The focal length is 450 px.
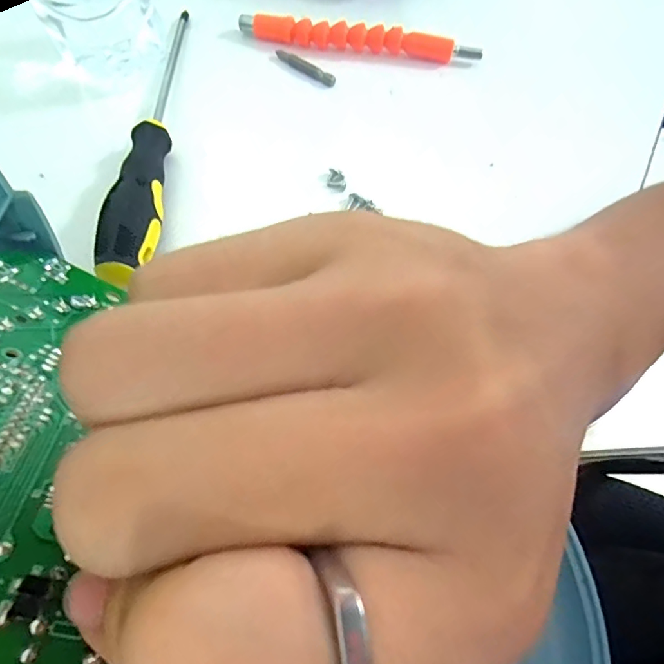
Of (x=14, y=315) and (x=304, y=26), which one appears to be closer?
(x=14, y=315)

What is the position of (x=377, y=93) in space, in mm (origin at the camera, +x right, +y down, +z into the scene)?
(31, -163, 314)

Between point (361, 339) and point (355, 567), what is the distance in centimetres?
3.1

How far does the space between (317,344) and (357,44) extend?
327mm

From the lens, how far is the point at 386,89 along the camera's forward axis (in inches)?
12.38

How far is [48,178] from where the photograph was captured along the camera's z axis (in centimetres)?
27.6

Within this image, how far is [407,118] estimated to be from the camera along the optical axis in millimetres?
325

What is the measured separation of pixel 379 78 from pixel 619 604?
456 mm

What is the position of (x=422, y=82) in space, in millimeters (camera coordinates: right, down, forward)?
(63, -174, 322)

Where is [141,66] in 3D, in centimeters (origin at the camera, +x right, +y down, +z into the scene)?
(-13.0, -18.1, 31.1)

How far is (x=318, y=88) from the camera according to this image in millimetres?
315

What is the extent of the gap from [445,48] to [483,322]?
31.4cm

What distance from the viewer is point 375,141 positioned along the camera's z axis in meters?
0.321

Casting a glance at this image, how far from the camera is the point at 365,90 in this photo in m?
0.314

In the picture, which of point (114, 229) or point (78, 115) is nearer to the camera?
point (114, 229)

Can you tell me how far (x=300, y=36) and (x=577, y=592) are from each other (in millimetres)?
359

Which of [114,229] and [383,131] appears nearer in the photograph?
[114,229]

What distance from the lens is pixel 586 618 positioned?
180 mm

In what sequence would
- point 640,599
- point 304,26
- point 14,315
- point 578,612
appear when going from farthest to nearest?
point 640,599 > point 304,26 > point 578,612 > point 14,315

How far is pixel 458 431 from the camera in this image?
0.199ft

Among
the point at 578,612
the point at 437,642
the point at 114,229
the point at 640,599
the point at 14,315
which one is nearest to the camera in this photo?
the point at 437,642

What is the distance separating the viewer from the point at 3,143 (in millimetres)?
277

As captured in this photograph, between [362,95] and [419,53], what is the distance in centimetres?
5.3
